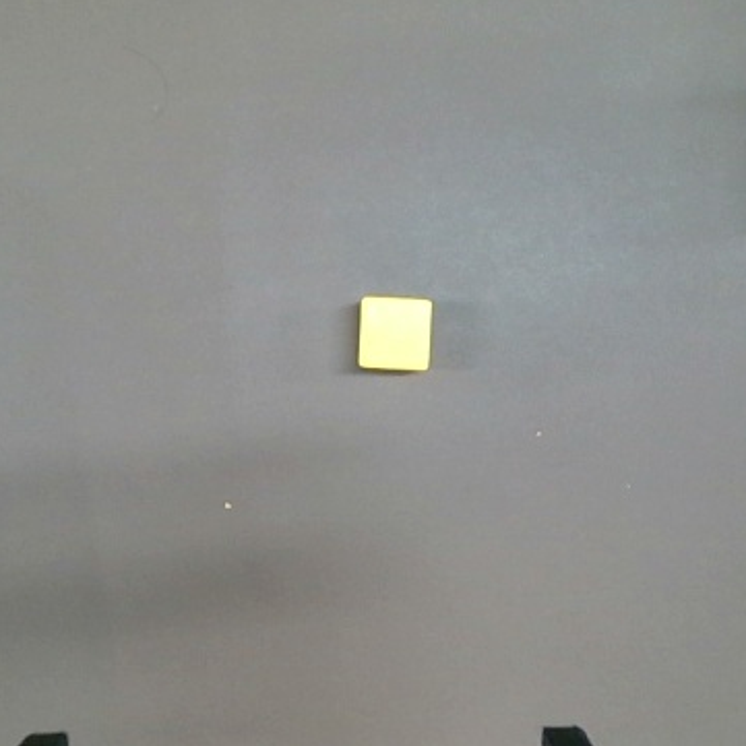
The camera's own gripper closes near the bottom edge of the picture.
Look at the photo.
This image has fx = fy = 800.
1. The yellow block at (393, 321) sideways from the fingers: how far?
Taken left-right from the claw, the yellow block at (393, 321) is located 3.8 cm right.
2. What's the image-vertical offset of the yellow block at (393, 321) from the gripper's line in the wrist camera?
Viewed through the wrist-mounted camera, the yellow block at (393, 321) is displaced vertically from the gripper's boresight by 10.5 cm up.
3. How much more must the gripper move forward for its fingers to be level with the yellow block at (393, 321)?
Along the tool axis, the yellow block at (393, 321) sits beyond the tool tip by 40.9 cm.
